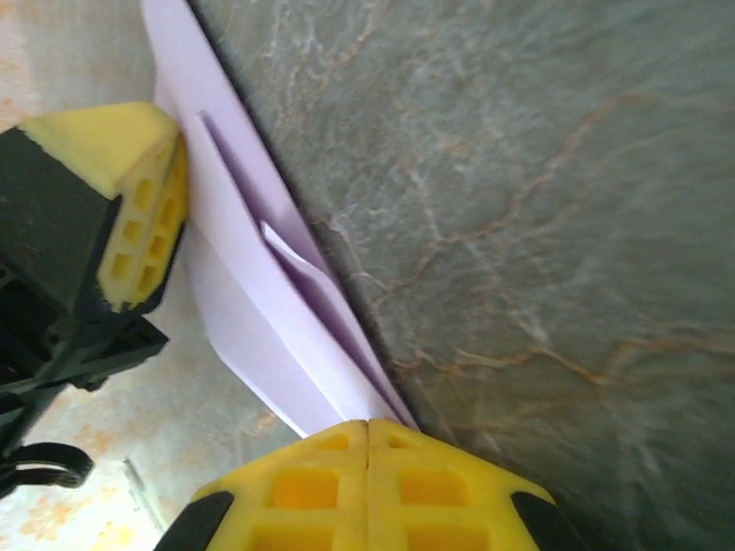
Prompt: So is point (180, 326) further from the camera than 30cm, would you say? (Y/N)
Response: N

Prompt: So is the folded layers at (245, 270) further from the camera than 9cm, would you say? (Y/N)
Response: Y

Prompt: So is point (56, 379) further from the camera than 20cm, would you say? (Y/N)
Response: N

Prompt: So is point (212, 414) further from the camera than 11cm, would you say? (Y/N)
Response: Y

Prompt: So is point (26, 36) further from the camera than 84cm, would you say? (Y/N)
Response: N

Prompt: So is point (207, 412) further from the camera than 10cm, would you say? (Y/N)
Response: Y

